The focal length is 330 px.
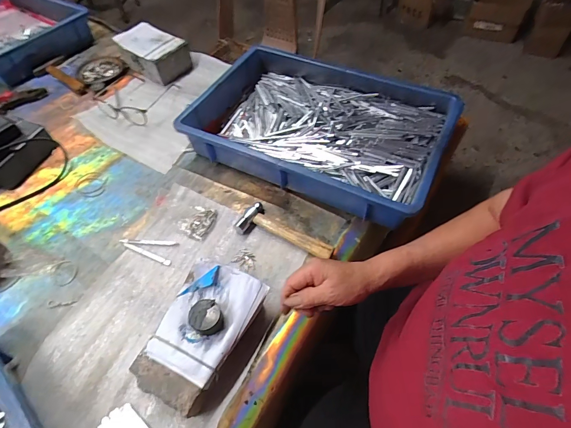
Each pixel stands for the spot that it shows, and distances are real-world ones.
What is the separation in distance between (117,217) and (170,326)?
24.5 cm

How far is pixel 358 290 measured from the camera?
372 millimetres

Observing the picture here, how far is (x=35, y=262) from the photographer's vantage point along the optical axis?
50.2cm

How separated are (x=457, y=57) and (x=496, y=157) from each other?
558 mm

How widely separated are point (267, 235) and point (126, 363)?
0.254 meters

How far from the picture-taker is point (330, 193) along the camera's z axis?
0.518m

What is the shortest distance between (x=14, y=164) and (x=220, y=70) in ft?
1.462

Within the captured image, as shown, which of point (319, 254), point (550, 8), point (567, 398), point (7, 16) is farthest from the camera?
point (550, 8)

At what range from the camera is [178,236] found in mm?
530

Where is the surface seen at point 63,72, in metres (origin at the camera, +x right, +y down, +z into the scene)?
(-0.524, -0.335, 0.790)

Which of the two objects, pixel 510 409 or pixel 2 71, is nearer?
pixel 510 409

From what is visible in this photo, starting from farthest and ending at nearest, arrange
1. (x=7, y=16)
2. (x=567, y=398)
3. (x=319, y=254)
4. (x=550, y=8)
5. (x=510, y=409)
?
(x=550, y=8) → (x=7, y=16) → (x=319, y=254) → (x=510, y=409) → (x=567, y=398)

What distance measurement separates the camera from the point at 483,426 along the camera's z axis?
0.719 feet

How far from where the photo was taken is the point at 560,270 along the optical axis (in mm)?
212

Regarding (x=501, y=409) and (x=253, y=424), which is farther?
(x=253, y=424)

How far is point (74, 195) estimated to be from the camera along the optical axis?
1.916 feet

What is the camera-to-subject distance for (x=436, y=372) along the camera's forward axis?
0.277 metres

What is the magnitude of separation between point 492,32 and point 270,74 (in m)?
1.257

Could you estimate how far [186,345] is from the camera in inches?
15.57

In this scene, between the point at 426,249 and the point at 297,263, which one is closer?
the point at 426,249

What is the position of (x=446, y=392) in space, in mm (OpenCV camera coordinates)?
(124, 137, 258)

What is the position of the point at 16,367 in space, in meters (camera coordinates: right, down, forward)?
(-0.345, 0.197, 0.429)

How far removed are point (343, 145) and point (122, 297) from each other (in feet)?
1.368
